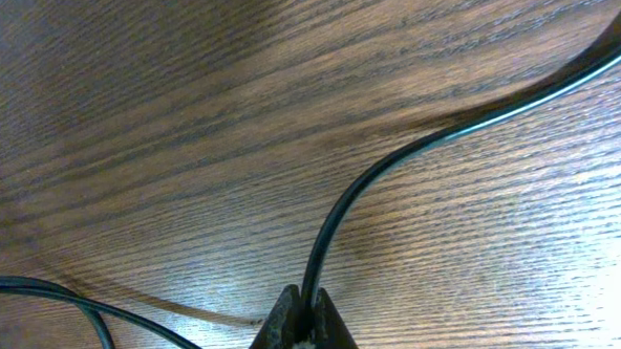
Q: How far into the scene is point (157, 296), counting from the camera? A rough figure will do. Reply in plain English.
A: Close to 14 cm.
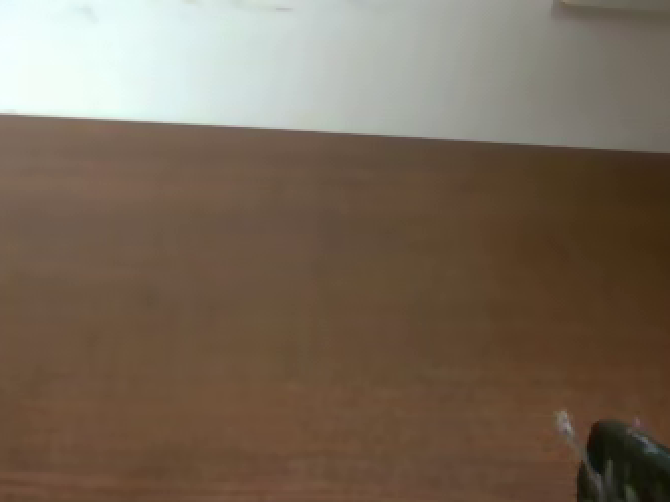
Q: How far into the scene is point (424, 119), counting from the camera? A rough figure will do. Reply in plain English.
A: Close to 64 cm.
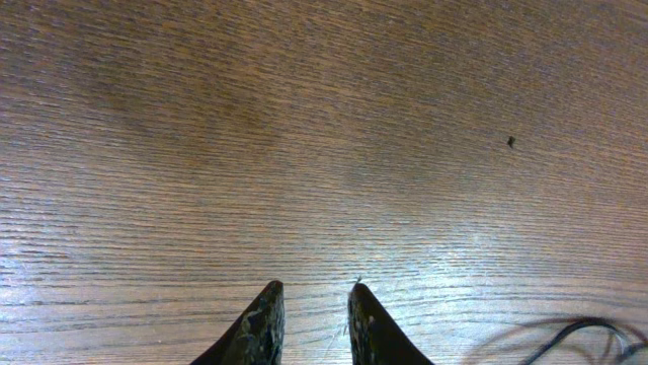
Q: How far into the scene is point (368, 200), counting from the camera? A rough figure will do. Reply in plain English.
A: Close to 14 cm.
